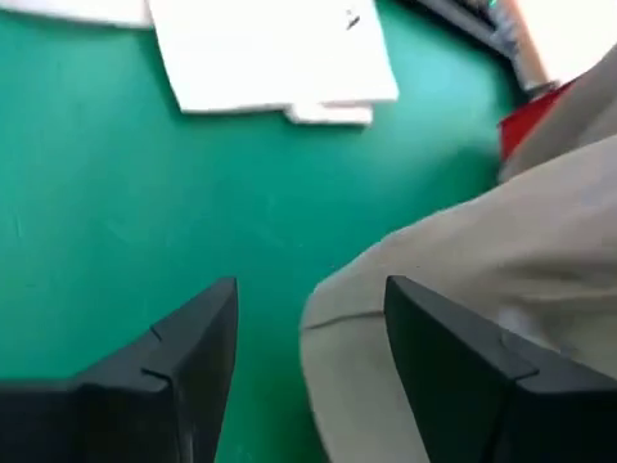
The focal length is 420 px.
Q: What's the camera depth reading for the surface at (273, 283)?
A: Estimated at 22.2 cm.
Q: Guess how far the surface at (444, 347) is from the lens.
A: 8.0 cm.
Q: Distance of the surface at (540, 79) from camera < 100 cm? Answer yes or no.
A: yes
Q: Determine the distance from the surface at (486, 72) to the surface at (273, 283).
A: Approximately 39.2 cm.
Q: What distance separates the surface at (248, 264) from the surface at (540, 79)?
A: Looks like 44.2 cm.
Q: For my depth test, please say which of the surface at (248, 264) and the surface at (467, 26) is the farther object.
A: Looks like the surface at (467, 26).
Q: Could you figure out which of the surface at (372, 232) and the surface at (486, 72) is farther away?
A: The surface at (486, 72), I'd say.
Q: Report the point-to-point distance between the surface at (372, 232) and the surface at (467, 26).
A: About 29.8 cm apart.
